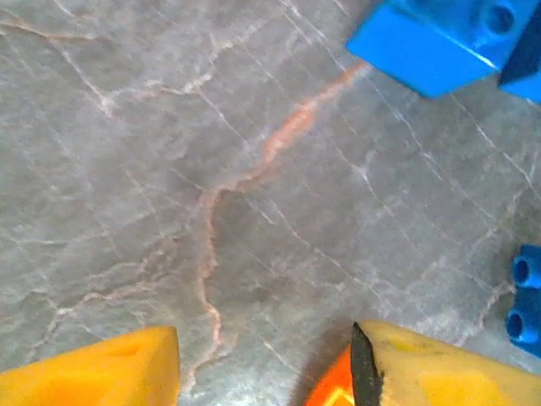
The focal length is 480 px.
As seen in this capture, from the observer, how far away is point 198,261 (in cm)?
14.1

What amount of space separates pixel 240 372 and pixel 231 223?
44 mm

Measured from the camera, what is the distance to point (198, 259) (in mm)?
141

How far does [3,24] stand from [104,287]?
82 mm

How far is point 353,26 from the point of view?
0.475 feet

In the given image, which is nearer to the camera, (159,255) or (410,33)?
(410,33)

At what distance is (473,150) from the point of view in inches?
5.93

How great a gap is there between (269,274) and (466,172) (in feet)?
0.23

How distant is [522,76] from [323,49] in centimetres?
5.9

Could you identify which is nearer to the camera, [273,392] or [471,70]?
[471,70]

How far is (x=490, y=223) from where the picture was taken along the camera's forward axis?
5.99 inches

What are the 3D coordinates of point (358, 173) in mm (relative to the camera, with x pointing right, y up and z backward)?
(27, 9, -146)

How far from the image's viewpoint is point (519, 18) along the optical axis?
11.0 cm

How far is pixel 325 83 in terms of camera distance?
14.4 cm

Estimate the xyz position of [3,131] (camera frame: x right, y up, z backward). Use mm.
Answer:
(-77, 21, -133)

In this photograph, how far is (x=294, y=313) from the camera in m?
0.14

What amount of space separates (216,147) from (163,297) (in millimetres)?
47

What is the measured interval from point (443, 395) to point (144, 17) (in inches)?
4.83

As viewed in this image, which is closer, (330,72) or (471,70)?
(471,70)

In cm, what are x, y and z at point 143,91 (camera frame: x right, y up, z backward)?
(-3.7, 3.3, -13.8)

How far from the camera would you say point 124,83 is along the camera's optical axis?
13.7 centimetres
